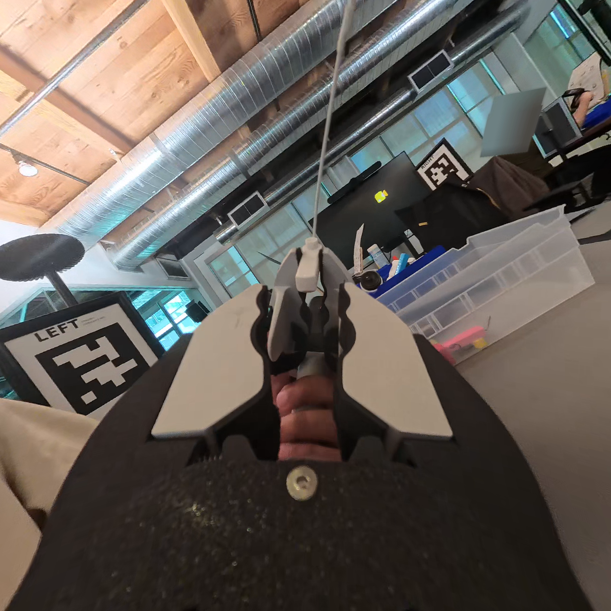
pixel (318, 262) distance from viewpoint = 5.9 in
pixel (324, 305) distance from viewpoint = 7.6 in
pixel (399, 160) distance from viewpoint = 144.6 in
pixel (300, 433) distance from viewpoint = 6.9 in
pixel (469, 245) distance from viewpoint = 19.4 in
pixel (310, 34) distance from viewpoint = 92.6 in
